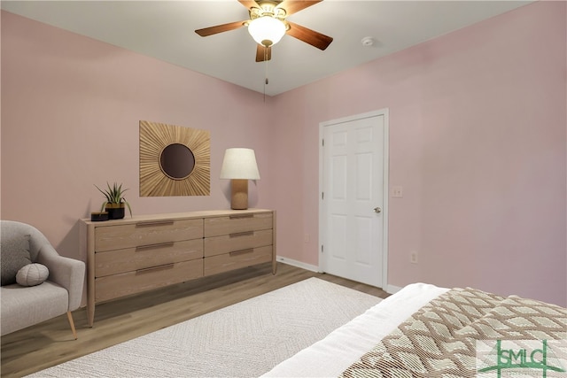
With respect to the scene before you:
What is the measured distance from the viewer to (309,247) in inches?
152

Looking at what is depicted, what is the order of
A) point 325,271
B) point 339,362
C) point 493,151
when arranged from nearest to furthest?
point 339,362, point 493,151, point 325,271

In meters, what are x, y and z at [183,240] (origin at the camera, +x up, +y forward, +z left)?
(-0.50, 2.79, 0.98)

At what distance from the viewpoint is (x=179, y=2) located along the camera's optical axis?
7.03 ft

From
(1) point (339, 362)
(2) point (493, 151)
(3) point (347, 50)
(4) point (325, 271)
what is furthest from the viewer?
(4) point (325, 271)

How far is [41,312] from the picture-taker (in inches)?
71.1

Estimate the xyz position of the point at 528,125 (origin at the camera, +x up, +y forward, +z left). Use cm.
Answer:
(50, 220, -190)

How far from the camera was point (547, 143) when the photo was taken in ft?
6.95

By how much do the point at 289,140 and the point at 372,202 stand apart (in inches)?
60.7

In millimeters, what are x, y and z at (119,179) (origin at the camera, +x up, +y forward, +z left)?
(99, 2877, 1666)

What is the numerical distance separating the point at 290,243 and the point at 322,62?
94.9 inches

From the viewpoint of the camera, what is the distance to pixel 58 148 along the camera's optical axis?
8.28 feet

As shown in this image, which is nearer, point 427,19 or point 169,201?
point 427,19

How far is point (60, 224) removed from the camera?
2539 millimetres

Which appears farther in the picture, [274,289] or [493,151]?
[274,289]

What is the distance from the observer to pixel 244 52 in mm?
2945

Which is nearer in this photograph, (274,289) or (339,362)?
(339,362)

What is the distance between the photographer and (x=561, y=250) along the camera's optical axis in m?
2.07

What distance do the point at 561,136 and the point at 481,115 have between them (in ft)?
1.80

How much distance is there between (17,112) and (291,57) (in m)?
2.49

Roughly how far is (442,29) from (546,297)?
2345 mm

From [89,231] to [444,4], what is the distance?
3275mm

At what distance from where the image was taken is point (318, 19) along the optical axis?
2.36 meters
